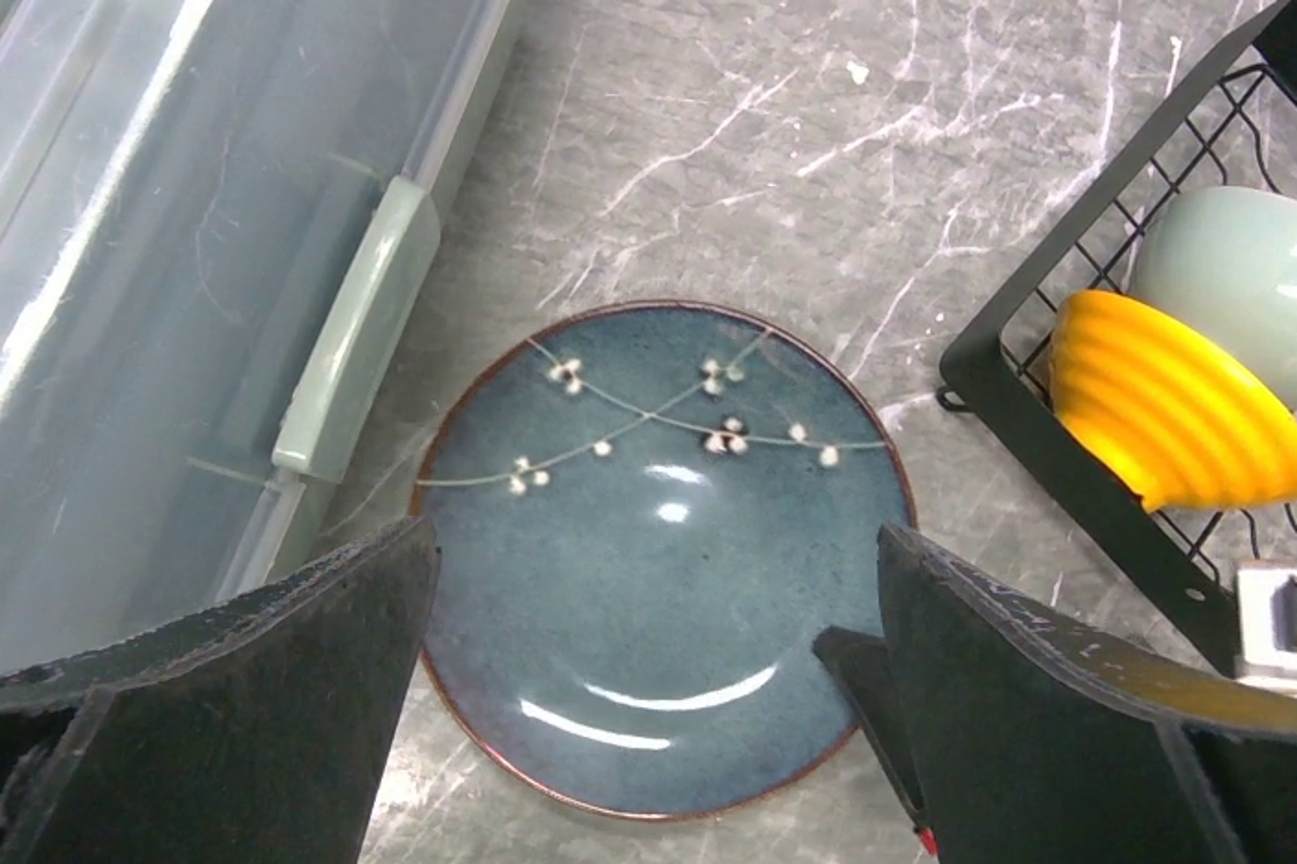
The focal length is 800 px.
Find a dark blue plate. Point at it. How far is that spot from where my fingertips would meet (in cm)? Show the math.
Where the fingertips would meet: pixel (652, 540), depth ≈ 14.9 cm
Dark blue plate: pixel (662, 489), depth ≈ 35.6 cm
Ahead = object depth − fingertip depth = 35.6 − 14.9 = 20.7 cm
Right of the fingertips ≈ -0.4 cm
Down from the fingertips ≈ 0.1 cm
Distance = √(ahead² + right² + down²) = √(20.7² + (-0.4)² + 0.1²) = 20.7 cm
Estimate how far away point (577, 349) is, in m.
0.345
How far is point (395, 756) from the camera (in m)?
0.331
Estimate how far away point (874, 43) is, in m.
0.420
